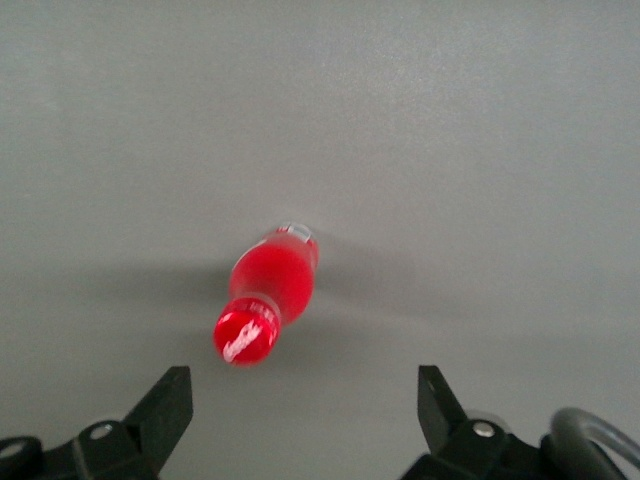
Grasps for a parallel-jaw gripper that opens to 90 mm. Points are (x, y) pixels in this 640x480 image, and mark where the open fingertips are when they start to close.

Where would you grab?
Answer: [[212, 278], [309, 319]]

